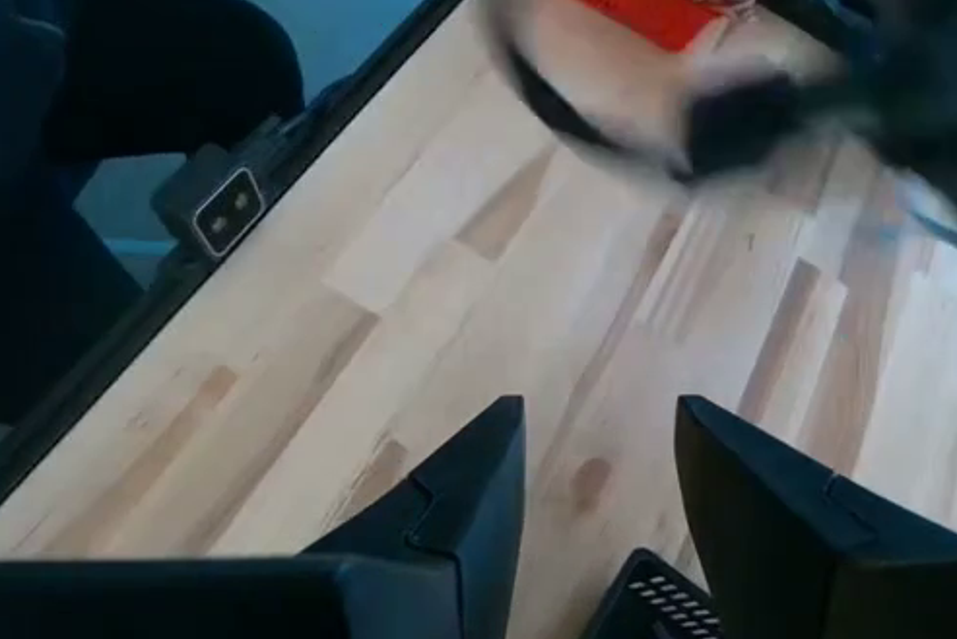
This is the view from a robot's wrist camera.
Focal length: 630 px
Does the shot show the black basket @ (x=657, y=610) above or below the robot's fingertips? Below.
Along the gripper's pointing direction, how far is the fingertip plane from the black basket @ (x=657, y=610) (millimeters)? 163 millimeters.
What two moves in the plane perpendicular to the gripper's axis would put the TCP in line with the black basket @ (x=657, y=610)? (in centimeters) 4.7 centimeters right; 21.4 centimeters down.
